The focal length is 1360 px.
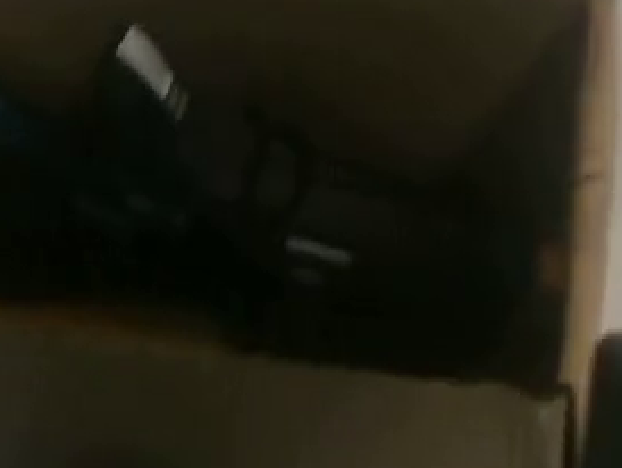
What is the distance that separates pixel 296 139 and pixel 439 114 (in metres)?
0.06

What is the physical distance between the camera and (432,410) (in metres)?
0.40

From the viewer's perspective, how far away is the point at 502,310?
530 mm

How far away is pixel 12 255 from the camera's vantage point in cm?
57.9

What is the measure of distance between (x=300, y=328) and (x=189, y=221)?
0.06 m

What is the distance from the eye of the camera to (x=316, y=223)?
538 mm

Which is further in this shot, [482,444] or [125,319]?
[125,319]

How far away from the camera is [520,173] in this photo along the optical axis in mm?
562

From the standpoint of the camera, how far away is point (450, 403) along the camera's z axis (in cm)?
39.2

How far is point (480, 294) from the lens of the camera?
0.53 metres

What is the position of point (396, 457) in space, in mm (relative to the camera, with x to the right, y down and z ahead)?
(25, 67, 420)

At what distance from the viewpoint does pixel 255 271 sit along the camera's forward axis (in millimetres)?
546

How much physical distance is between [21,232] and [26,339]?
0.15 metres

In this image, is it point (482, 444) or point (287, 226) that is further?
point (287, 226)

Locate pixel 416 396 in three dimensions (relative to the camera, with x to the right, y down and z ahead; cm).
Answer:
(2.9, 4.6, 39.4)

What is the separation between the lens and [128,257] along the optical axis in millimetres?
564

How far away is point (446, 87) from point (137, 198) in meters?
0.13

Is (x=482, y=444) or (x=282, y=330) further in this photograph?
(x=282, y=330)

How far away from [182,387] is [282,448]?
0.125ft

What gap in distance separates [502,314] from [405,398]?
0.470ft

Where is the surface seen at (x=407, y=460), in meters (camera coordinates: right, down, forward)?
(0.028, 0.068, 0.420)
